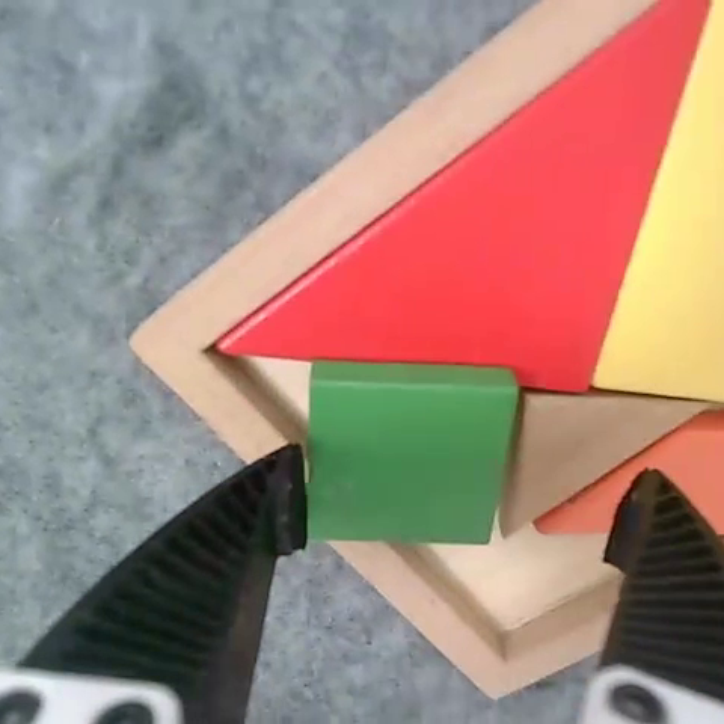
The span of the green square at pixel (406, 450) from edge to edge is 1.5 in.
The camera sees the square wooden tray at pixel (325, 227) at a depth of 4.4 in.
